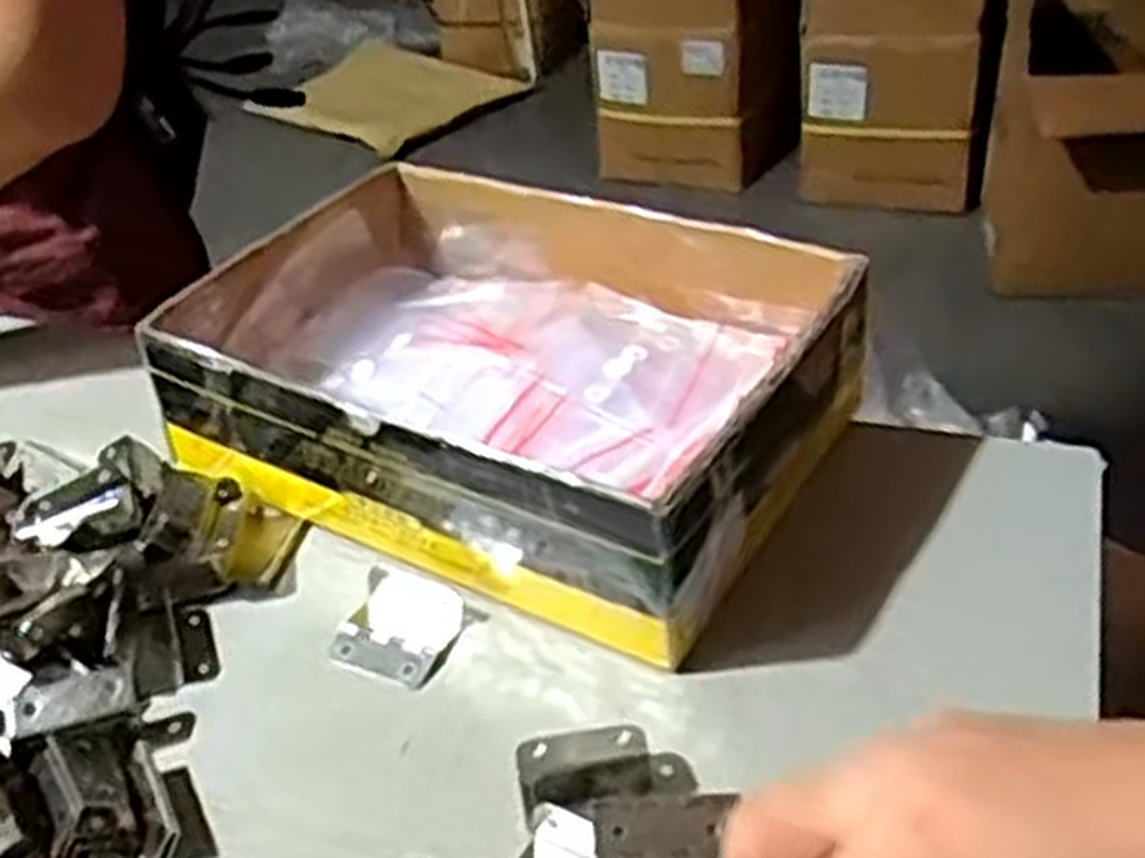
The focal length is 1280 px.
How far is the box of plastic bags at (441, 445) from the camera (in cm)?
53.5
